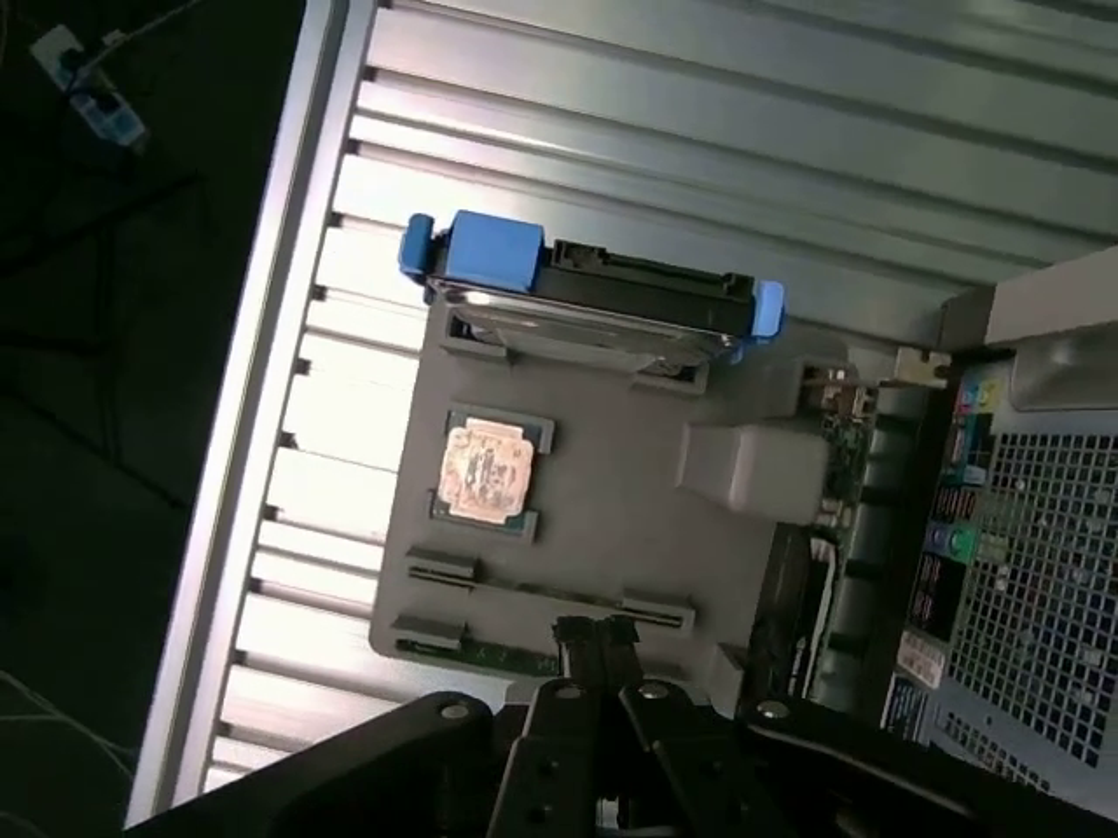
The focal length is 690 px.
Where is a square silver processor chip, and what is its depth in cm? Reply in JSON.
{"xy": [486, 458], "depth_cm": 34.0}
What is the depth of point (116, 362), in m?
1.147
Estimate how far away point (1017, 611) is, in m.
0.272
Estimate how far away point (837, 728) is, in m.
0.097
